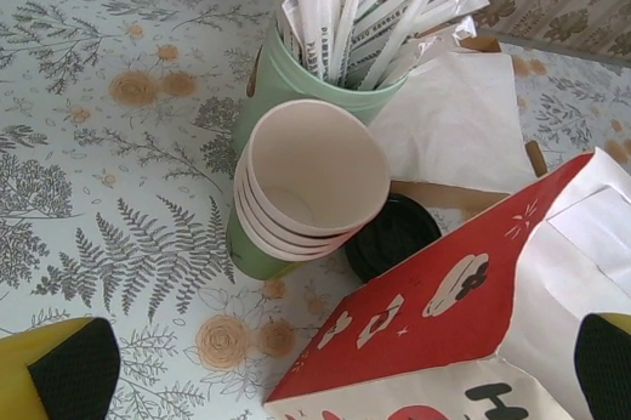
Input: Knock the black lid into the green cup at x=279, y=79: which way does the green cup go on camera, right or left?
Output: left
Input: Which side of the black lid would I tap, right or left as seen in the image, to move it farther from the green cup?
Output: left
